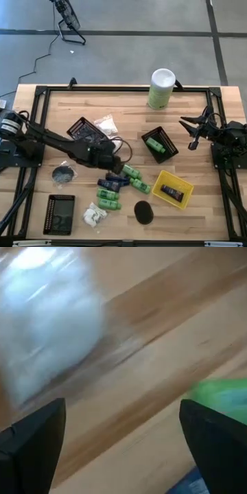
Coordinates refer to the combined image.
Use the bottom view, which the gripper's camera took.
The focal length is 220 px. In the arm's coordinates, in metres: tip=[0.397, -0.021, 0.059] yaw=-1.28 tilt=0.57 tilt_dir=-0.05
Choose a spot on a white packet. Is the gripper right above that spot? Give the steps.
White packet: pixel (42, 322)
Going straight down, the gripper lands at: (102, 412)
Gap right in the picture ≈ -0.042 m
Gap up in the picture ≈ 0.051 m
Picture right, in the arm's axes = (cos(yaw), sin(yaw)) = (cos(-1.28), sin(-1.28)) = (0.287, -0.958)
Picture up, in the arm's axes = (-sin(yaw), cos(yaw)) = (0.958, 0.287)
Move = gap right * picture right + gap up * picture up = -0.042 * (0.287, -0.958) + 0.051 * (0.958, 0.287) = (0.037, 0.055) m
Target = tip + move = (0.397, -0.021) + (0.037, 0.055) = (0.434, 0.034) m
Length of the move = sqrt(0.037^2 + 0.055^2) = 0.066 m
Lined up (within 0.02 m)? 0.066 >= 0.02, so no
